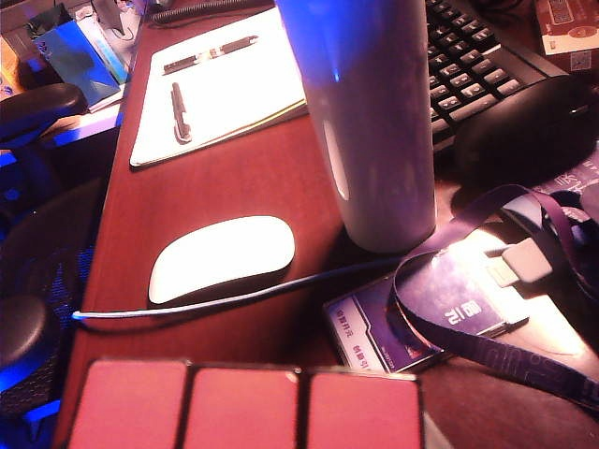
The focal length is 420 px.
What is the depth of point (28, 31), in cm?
89.7
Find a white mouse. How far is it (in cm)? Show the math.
Pixel: (238, 248)
Edge pixels: (152, 274), (292, 234)
Apparent size = sqrt((292 - 152)**2 + (274 - 234)**2) = 146 px
Real size ~ 11.2 cm
Distance = focal length * real size / apparent size = 420 * 11.2 / 146 = 32.2 cm
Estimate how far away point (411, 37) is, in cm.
19.2
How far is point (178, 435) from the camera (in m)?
0.068
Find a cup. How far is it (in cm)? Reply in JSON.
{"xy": [358, 49], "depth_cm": 18.5}
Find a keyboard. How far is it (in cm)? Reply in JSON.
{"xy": [477, 69], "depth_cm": 34.4}
